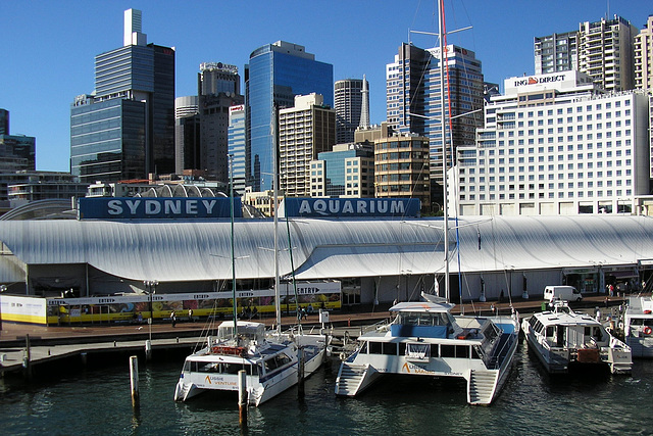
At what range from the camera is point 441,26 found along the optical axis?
5088cm

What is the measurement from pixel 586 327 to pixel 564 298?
69.7 ft

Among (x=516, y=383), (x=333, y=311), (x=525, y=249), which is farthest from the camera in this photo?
(x=525, y=249)

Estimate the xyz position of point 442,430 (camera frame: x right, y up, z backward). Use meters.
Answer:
(5.55, -10.18, -33.06)

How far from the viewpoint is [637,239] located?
78375 mm

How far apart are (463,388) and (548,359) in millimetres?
6179

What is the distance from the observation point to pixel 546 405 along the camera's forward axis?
36594 mm

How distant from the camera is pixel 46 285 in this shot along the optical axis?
5766 centimetres

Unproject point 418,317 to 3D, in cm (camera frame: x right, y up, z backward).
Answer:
(545, -584, -4069)

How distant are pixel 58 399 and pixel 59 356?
652 cm

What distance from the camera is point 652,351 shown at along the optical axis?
46.1 m

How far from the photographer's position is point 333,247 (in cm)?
6512

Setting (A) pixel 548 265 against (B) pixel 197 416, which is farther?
(A) pixel 548 265

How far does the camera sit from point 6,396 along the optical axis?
39.0 meters

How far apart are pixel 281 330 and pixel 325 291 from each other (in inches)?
441

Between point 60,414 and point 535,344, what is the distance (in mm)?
30569

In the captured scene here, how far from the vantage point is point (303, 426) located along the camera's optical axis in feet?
111

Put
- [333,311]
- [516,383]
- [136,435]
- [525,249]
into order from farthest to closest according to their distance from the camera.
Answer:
[525,249]
[333,311]
[516,383]
[136,435]

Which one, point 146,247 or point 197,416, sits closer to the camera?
point 197,416

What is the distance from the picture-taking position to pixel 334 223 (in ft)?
224

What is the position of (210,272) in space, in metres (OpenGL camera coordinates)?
(-9.87, -4.61, -58.78)

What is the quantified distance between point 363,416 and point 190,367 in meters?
9.80

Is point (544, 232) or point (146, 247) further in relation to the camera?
point (544, 232)
